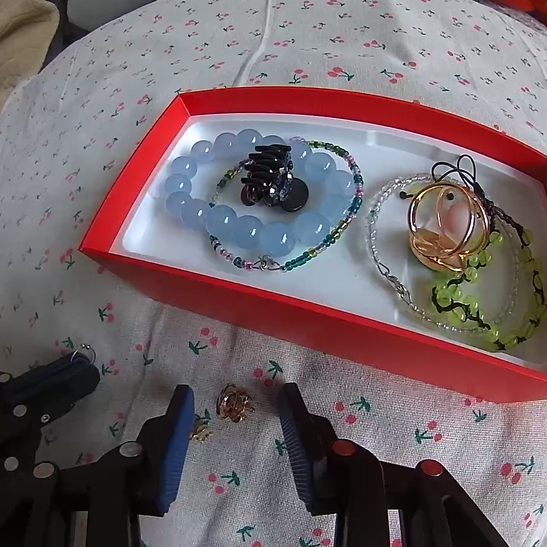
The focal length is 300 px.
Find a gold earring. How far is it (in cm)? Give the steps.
Location: (233, 402)
Edge pixels: (218, 397), (251, 412)
Span in the image = sqrt((251 - 218)^2 + (412 - 397)^2) = 36 px
Physical span ≈ 1.5 cm
Depth = focal length * physical span / span in the image = 300 * 1.5 / 36 = 12.5 cm
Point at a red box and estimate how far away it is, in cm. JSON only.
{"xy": [120, 262], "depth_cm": 9.2}
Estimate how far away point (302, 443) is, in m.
0.08
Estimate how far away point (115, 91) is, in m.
0.22
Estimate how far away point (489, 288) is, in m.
0.07
